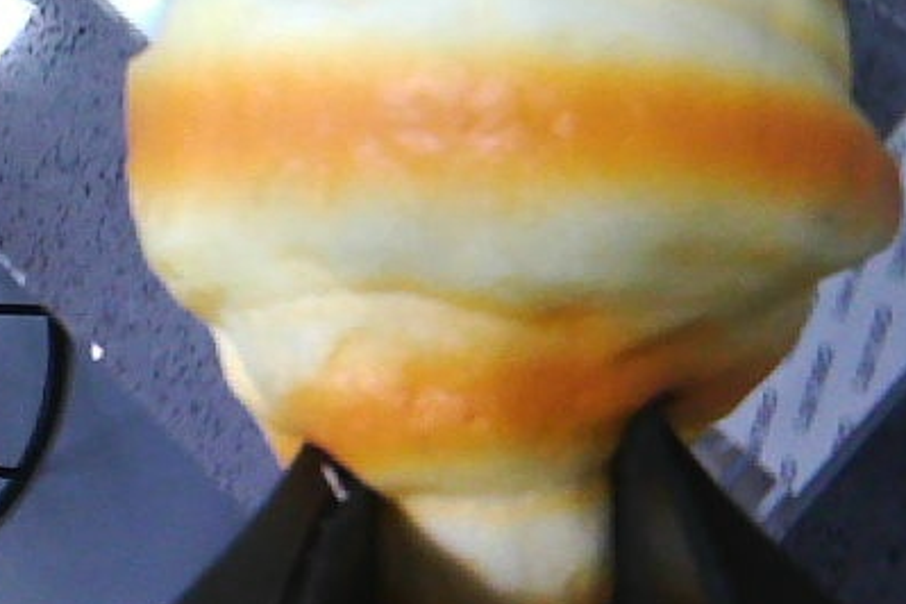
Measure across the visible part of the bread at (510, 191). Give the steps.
True span ≈ 6.7 cm
Opposite edges: (203, 318), (846, 54)
Span in the image = sqrt((846 - 203)^2 + (318 - 54)^2) = 695 px
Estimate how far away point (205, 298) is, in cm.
10.6
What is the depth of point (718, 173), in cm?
9.4
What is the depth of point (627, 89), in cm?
9.3
